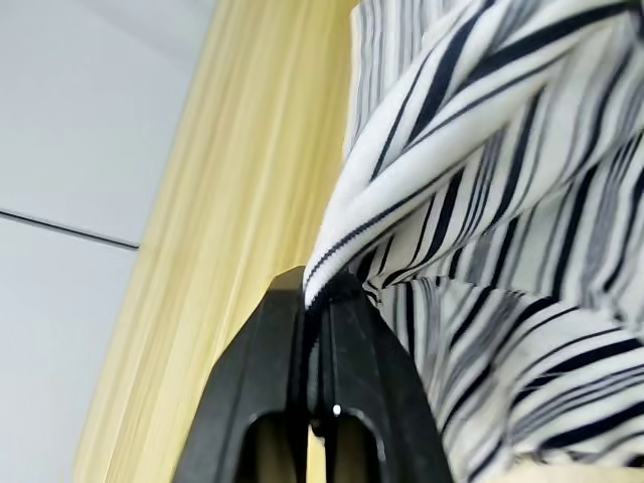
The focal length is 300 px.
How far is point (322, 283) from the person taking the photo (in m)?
0.07

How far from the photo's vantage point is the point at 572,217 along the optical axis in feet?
0.37

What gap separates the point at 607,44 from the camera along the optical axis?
0.10m

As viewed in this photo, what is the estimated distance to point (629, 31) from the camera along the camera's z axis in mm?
93

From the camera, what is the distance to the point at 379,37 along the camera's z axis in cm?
26.1

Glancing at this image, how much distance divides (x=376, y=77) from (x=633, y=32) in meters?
0.18

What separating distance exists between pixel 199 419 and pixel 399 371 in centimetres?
3.7

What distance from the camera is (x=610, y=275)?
0.363 ft

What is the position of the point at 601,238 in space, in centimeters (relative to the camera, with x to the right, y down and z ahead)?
(10.0, -0.7, 11.0)

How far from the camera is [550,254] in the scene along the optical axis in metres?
0.12

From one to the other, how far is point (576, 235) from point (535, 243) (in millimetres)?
13

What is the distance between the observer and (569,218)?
114 mm

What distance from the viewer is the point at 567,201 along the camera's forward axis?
0.11 m

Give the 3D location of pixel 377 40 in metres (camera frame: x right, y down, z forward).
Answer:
(0.046, -0.187, 0.262)

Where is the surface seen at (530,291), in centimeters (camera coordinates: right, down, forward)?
(8.4, 1.3, 12.5)

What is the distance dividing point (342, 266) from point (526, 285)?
9.4 cm
